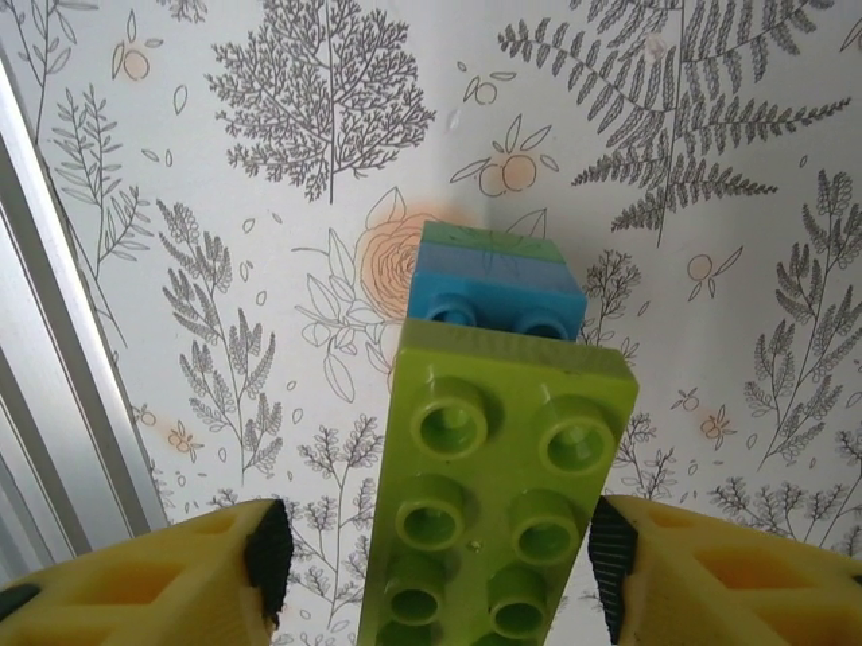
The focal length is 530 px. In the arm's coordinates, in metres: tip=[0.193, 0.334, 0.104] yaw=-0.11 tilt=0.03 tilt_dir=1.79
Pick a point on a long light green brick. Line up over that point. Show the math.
Long light green brick: at (505, 458)
Where the gripper would land: (441, 522)
Error right in the image ≈ 0.010 m
Error up in the image ≈ 0.015 m
Image right, in the arm's axes = (cos(yaw), sin(yaw)) = (cos(-0.11), sin(-0.11)) = (0.994, -0.110)
Image up, in the arm's axes = (-sin(yaw), cos(yaw)) = (0.110, 0.994)
Move = error right * image right + error up * image up = 0.010 * (0.994, -0.110) + 0.015 * (0.110, 0.994) = (0.012, 0.014) m
Goal = tip + move = (0.193, 0.334) + (0.012, 0.014) = (0.205, 0.348) m
Length of the move = sqrt(0.012^2 + 0.014^2) = 0.018 m
Lined up before the move (within 0.02 m)? 0.018 < 0.02, so yes
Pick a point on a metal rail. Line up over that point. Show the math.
Metal rail: at (54, 337)
Where the gripper would land: (441, 522)
Error right in the image ≈ -0.138 m
Error up in the image ≈ -0.006 m (measured parallel to the ground, though from here the point appears above the landing spot)
Image right, in the arm's axes = (cos(yaw), sin(yaw)) = (cos(-0.11), sin(-0.11)) = (0.994, -0.110)
Image up, in the arm's axes = (-sin(yaw), cos(yaw)) = (0.110, 0.994)
Move = error right * image right + error up * image up = -0.138 * (0.994, -0.110) + (-0.006) * (0.110, 0.994) = (-0.138, 0.009) m
Goal = tip + move = (0.193, 0.334) + (-0.138, 0.009) = (0.055, 0.343) m
Length of the move = sqrt((-0.138)^2 + 0.009^2) = 0.138 m
Lined up before the move (within 0.02 m)? 0.138 >= 0.02, so no
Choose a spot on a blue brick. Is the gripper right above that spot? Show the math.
Blue brick: at (492, 290)
Where the gripper would land: (441, 522)
Error right in the image ≈ 0.010 m
Error up in the image ≈ 0.034 m
Image right, in the arm's axes = (cos(yaw), sin(yaw)) = (cos(-0.11), sin(-0.11)) = (0.994, -0.110)
Image up, in the arm's axes = (-sin(yaw), cos(yaw)) = (0.110, 0.994)
Move = error right * image right + error up * image up = 0.010 * (0.994, -0.110) + 0.034 * (0.110, 0.994) = (0.014, 0.033) m
Goal = tip + move = (0.193, 0.334) + (0.014, 0.033) = (0.207, 0.367) m
Length of the move = sqrt(0.014^2 + 0.033^2) = 0.036 m
Lined up (within 0.02 m)? 0.036 >= 0.02, so no
